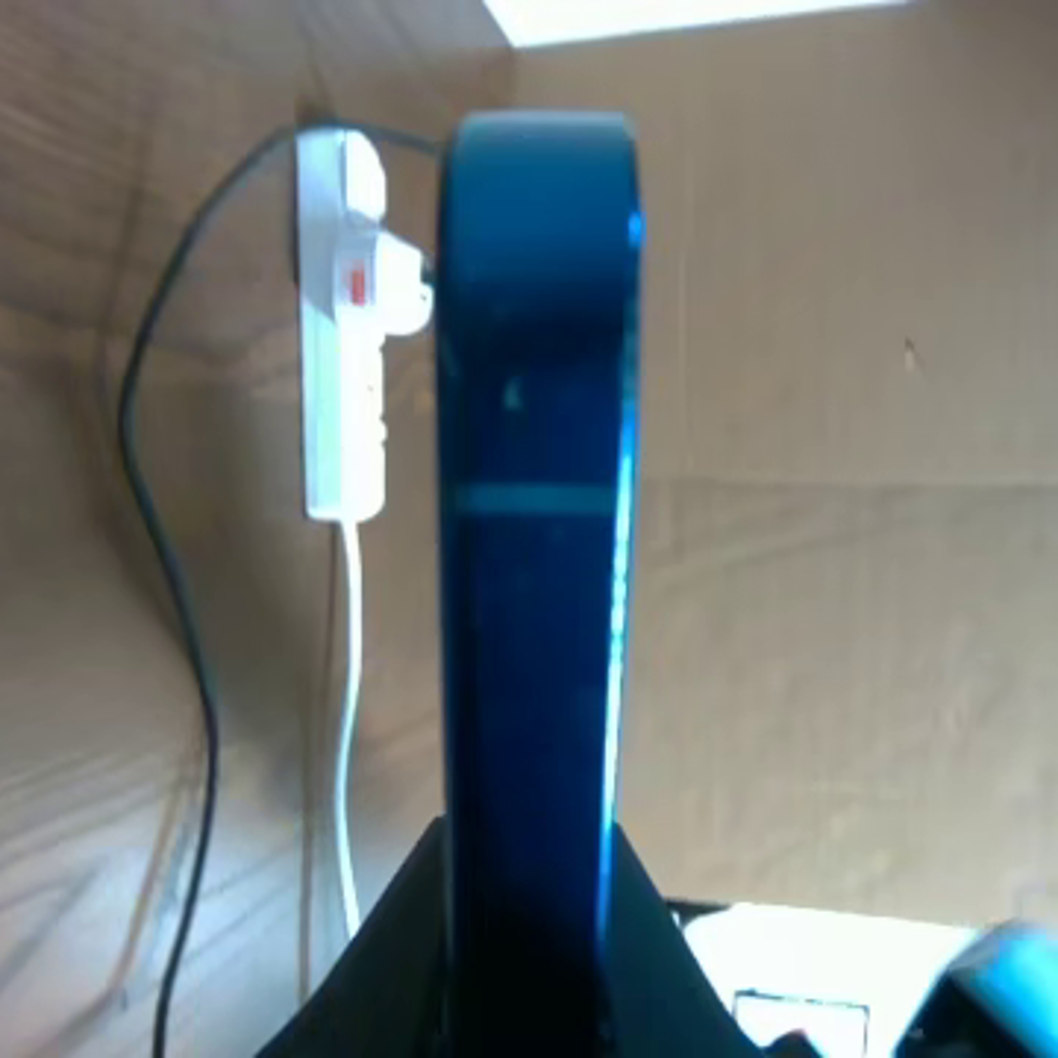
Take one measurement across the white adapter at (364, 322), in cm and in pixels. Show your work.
Real size ≈ 20.4 cm
Edge pixels: (359, 132), (371, 514)
Size in the image = √((371 − 359)² + (514 − 132)²) = 382 px
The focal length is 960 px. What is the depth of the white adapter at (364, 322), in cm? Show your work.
Distance from the camera = focal length × real size / size in the image = 960 × 20.4 / 382 = 51.3 cm
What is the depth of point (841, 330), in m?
0.846
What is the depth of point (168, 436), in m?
0.395
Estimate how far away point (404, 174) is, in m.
0.658
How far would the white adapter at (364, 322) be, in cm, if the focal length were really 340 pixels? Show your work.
Distance from the camera = focal length × real size / size in the image = 340 × 20.4 / 382 = 18.2 cm
